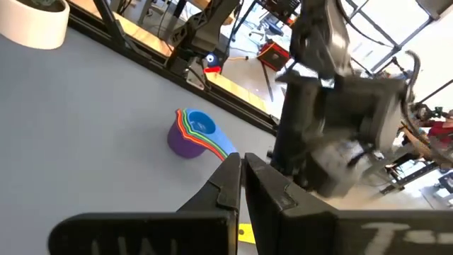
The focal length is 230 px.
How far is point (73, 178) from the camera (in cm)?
30.0
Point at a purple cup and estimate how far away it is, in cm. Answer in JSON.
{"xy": [185, 148], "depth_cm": 41.7}
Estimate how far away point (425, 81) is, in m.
3.399
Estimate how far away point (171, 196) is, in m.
0.365
